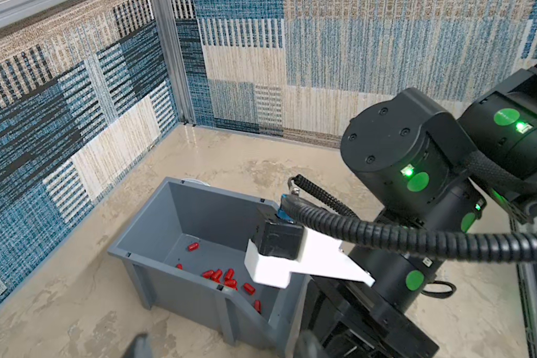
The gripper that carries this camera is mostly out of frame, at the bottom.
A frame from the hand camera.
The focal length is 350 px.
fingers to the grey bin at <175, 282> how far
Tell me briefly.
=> 37 centimeters in a straight line.
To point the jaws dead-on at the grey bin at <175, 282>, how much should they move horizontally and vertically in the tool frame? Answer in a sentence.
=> You'd move 6 centimeters to the left and 25 centimeters down.
